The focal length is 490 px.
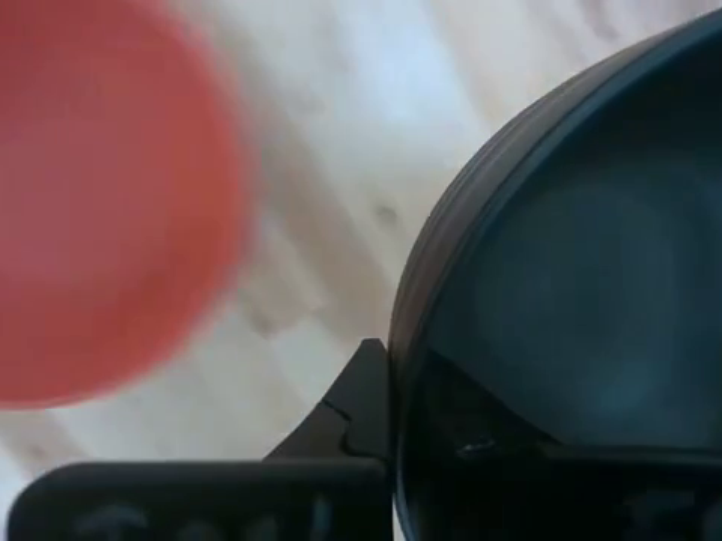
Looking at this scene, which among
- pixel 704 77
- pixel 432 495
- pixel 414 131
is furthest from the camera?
pixel 414 131

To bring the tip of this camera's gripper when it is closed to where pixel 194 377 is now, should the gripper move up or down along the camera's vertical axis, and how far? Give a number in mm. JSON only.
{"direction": "down", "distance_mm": 46}

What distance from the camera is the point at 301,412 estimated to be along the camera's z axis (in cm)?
30.2

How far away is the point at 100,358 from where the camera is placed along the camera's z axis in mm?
174

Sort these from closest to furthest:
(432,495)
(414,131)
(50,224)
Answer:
(432,495)
(50,224)
(414,131)

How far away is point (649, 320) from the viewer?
161 millimetres

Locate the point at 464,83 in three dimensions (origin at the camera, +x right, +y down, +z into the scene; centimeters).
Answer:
(5.7, -10.4, 27.6)

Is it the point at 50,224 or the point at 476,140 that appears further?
the point at 476,140

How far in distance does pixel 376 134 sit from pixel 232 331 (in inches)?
5.60

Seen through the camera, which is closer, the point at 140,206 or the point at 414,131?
the point at 140,206

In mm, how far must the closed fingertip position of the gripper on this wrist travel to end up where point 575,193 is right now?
85

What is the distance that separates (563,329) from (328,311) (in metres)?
0.158

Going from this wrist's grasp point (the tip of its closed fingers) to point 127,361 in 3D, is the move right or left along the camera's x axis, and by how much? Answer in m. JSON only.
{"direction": "left", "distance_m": 0.088}

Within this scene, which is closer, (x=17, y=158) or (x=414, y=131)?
(x=17, y=158)

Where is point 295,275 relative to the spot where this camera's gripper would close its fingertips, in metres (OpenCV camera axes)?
(-0.044, -0.016, 0.177)

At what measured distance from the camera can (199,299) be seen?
0.177 m

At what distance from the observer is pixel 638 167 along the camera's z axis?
0.488ft

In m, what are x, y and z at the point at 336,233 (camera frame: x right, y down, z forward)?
(-0.015, -0.021, 0.284)

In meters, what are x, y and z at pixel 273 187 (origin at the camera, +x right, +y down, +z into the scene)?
(-0.050, -0.047, 0.277)

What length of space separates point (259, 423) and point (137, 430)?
2.97 inches

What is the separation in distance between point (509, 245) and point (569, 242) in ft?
0.067

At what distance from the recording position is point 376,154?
27.9 cm

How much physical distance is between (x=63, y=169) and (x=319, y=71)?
13.9 centimetres

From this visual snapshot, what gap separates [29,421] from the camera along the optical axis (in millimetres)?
287

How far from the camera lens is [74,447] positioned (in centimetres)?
29.3

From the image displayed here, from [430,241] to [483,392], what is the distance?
0.035 m

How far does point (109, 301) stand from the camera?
20.2cm
